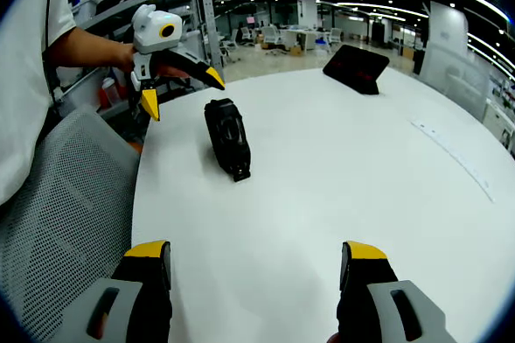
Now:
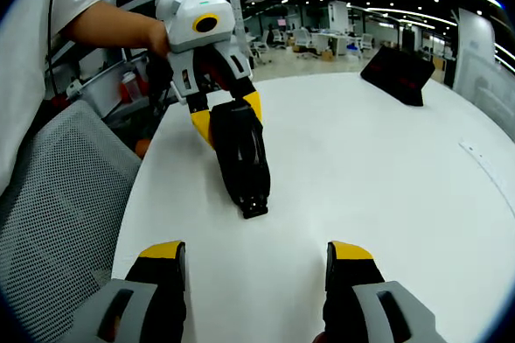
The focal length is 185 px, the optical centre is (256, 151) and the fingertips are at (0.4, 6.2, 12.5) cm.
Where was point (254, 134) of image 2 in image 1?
[237, 120]
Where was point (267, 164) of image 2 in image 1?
[249, 144]
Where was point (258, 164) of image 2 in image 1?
[243, 143]
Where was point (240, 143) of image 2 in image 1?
[229, 126]
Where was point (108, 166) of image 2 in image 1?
[113, 161]
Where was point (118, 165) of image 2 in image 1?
[121, 159]
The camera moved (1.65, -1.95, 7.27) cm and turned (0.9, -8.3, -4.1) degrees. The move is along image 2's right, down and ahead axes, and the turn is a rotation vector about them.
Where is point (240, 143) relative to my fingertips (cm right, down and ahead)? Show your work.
In image 1: (229, 126)
Lens distortion: too large to triangulate
Estimated depth ≈ 16.3 cm
Right of the camera = (x - centre x) * depth / focal length = (240 - 256) * 16.3 / 185 = -1.4 cm
Down from the camera = (y - centre y) * depth / focal length = (143 - 151) * 16.3 / 185 = -0.7 cm
From the fingertips = (right, down, depth) - fingertips = (-1.4, -0.7, 16.3) - (0.4, 6.2, 12.5) = (-1.8, -6.9, 3.8) cm
Between the fingers? no
